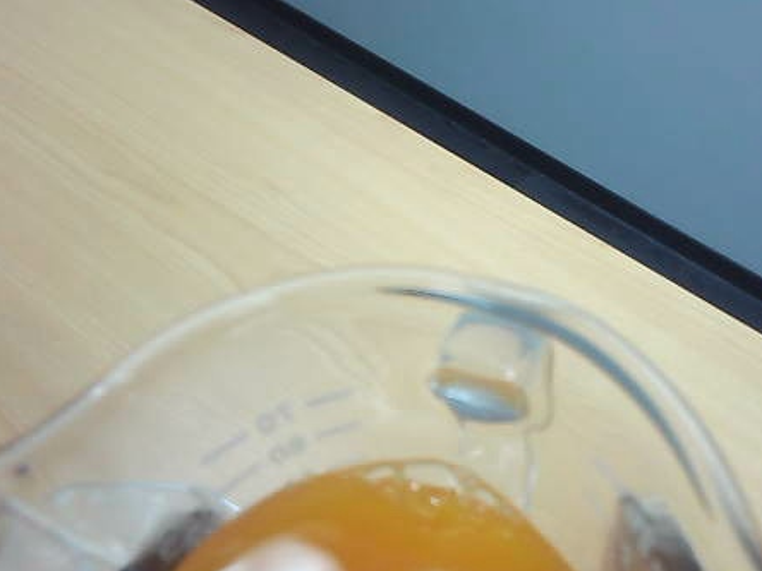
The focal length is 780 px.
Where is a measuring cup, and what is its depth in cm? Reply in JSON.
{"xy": [556, 453], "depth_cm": 41.7}
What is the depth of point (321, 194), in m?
0.527
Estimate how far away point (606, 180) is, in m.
1.843
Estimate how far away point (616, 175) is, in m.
1.824
